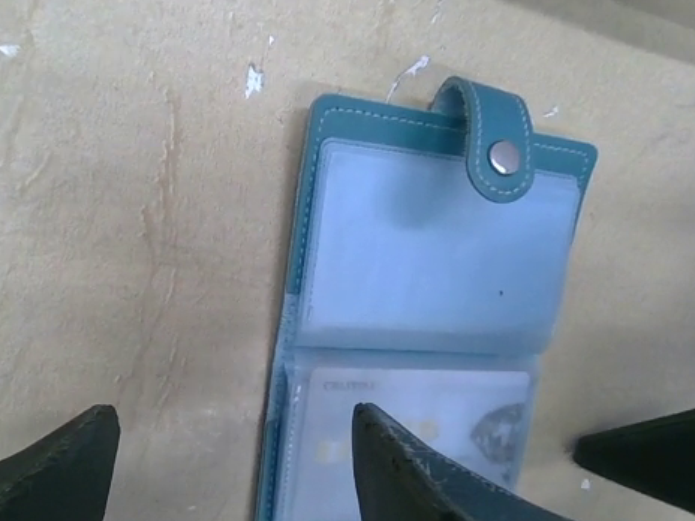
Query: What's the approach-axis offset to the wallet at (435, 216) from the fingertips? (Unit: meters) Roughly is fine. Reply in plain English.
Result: Counting only the direction the gripper points, the wallet is ahead of the jaw tips by 0.06 m.
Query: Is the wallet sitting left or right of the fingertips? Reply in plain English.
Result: Compared with the jaws, the wallet is off to the right.
